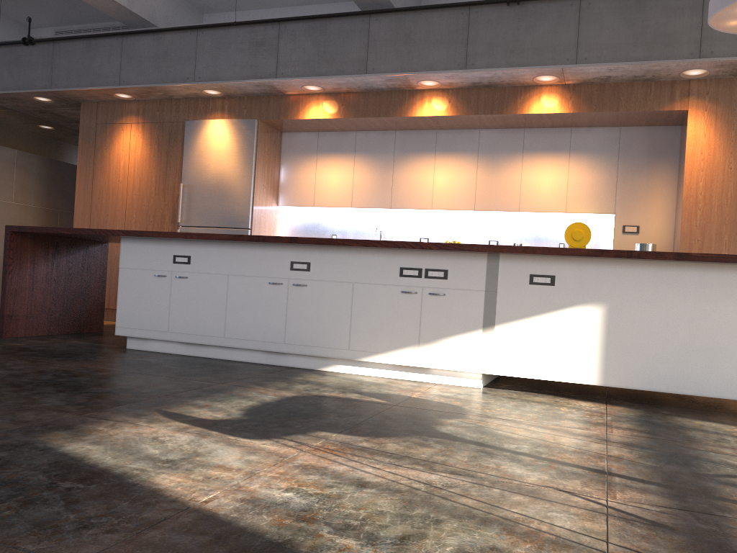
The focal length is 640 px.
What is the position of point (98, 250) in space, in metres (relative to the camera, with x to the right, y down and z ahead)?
(-2.98, -0.40, 6.39)

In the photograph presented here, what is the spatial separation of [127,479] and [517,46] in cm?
516

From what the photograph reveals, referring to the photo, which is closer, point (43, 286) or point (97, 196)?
point (43, 286)

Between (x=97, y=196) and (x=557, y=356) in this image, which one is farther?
(x=97, y=196)

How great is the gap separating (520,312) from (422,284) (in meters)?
0.69

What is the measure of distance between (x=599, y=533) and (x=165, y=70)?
6.88 meters

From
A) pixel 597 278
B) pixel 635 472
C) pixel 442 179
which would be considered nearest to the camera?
pixel 635 472

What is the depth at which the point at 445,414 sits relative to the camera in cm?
333

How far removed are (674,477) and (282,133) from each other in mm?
6425

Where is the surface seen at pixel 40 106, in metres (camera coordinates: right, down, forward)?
(-4.68, -2.42, 8.39)

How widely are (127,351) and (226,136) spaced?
3172mm

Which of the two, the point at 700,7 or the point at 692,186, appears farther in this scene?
the point at 692,186

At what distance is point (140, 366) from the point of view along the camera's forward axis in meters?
4.29

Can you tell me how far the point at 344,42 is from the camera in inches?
251

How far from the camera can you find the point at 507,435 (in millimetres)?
2927

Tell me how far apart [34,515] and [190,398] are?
168cm

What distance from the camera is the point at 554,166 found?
6.73m

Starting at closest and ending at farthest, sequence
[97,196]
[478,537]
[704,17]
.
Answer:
[478,537] → [704,17] → [97,196]

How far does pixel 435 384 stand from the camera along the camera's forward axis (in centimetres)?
437

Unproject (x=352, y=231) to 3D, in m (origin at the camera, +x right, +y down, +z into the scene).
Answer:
(-0.52, -0.71, 7.69)

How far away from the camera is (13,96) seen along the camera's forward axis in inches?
312

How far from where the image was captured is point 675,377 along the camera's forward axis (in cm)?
389

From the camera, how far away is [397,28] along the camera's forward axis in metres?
6.20
